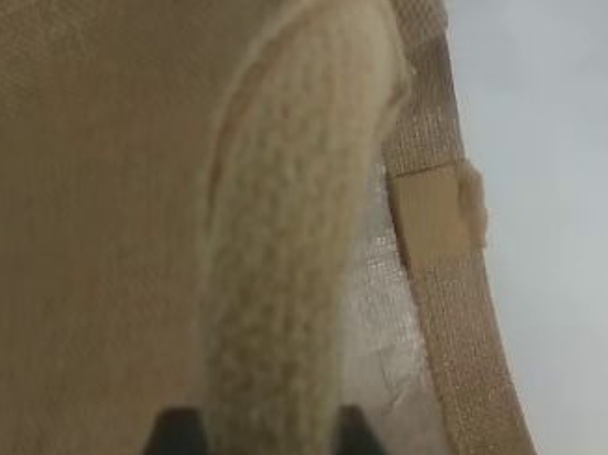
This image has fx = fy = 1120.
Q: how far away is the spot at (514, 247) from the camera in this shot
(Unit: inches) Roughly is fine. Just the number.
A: 16
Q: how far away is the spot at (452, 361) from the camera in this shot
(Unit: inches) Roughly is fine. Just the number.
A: 15
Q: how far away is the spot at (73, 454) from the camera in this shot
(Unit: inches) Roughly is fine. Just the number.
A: 13
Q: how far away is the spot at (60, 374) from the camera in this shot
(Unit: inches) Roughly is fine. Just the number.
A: 14
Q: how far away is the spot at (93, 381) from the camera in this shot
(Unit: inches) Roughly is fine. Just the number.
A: 13
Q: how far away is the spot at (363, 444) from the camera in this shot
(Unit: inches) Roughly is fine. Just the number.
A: 4
